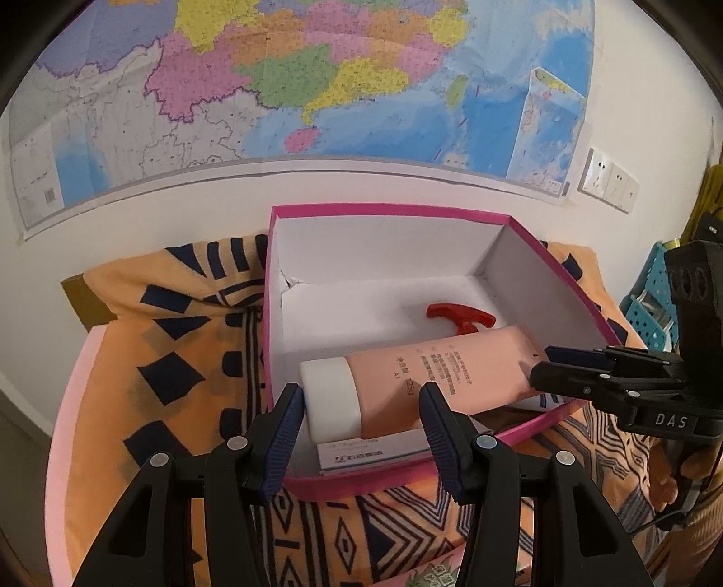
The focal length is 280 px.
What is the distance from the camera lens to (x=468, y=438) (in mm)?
77

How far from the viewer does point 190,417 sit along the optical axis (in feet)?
0.642

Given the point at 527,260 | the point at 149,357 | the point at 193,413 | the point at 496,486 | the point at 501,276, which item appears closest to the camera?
the point at 496,486

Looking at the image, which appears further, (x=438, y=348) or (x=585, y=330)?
(x=585, y=330)

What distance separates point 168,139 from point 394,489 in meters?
0.396

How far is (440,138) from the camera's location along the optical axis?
10.52 inches

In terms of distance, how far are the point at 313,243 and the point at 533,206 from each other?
343mm

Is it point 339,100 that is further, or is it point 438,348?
point 339,100

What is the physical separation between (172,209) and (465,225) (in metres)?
0.350

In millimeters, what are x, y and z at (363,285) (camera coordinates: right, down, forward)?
(0, -35, 329)

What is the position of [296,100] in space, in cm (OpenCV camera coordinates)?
(-6.6, -21.5, 21.1)

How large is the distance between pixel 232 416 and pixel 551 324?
0.336 m

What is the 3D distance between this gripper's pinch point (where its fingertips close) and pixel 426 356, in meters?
0.037

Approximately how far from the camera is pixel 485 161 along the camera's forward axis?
11.53 inches

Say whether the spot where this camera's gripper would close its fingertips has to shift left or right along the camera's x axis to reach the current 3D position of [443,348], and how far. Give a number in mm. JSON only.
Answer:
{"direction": "right", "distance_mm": 44}

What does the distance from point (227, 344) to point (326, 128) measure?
248 mm

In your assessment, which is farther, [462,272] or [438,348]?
[462,272]

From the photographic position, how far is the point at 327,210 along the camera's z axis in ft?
0.840

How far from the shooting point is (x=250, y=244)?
285mm

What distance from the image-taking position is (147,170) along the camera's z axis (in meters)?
0.209

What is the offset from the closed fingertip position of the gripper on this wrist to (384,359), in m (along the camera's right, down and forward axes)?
(0.010, -0.013, 0.001)

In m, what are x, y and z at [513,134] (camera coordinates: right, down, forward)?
(0.197, -0.237, 0.266)

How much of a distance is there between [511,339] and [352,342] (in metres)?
0.156

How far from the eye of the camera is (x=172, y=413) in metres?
0.193

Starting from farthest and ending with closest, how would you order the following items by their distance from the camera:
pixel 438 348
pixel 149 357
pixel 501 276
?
1. pixel 501 276
2. pixel 149 357
3. pixel 438 348

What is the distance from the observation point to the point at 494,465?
6.2cm

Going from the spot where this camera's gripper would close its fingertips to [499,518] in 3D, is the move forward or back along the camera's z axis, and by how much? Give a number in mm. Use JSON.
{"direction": "back", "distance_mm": 86}
